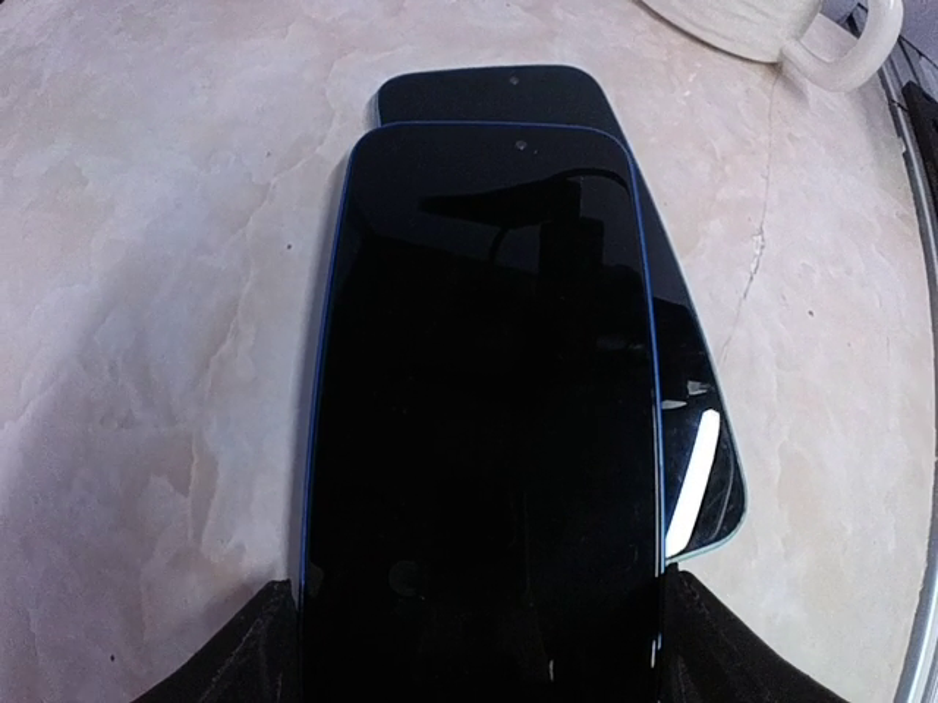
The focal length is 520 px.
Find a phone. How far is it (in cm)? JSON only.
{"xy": [487, 560], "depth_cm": 9.3}
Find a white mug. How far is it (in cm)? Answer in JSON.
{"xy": [759, 30], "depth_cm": 16.7}
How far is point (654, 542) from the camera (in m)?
0.095
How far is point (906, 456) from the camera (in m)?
0.131
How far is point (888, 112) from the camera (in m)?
0.206
